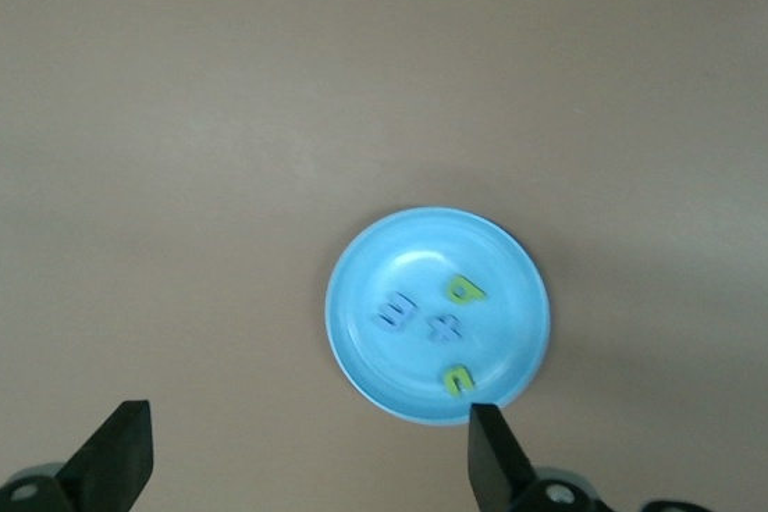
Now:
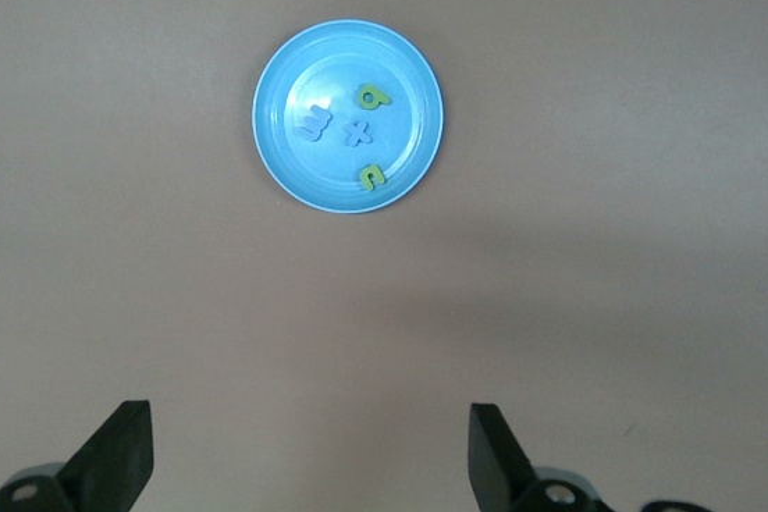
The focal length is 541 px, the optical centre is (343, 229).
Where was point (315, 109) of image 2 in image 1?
[397, 297]
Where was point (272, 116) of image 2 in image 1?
[348, 300]
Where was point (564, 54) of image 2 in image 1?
[706, 262]
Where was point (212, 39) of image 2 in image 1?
[293, 210]
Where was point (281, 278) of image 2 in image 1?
[343, 478]
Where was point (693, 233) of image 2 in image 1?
out of view
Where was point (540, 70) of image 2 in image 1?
[674, 277]
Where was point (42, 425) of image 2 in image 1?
out of view
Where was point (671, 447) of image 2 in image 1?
out of view
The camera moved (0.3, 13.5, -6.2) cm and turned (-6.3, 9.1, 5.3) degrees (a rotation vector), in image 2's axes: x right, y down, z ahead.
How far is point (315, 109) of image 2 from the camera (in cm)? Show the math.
Same point in image 1: (397, 297)
Lens distortion: small
Corrected for the turn = (397, 297) rotated by (6.3, -9.1, -5.3) degrees = (314, 236)
Parallax in y = 236 - 109 = 127 px
Pixels from centre = 236 - 229 = 7 px
Depth = (focal length * move down - pixels from centre * move ahead) / parallax = (541 * 13.5 - 7 * (-6.2)) / 127 = (7303.5 - (-43.4)) / 127 = 7346.9 / 127 = 57.8 cm
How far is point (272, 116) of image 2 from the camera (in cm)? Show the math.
Same point in image 1: (348, 300)
Lens distortion: small
Corrected for the turn = (348, 300) rotated by (6.3, -9.1, -5.3) degrees = (266, 244)
Parallax in y = 244 - 116 = 128 px
Pixels from centre = 244 - 229 = 15 px
Depth = (focal length * move down - pixels from centre * move ahead) / parallax = (541 * 13.5 - 15 * (-6.2)) / 128 = (7303.5 - (-93)) / 128 = 7396.5 / 128 = 57.8 cm
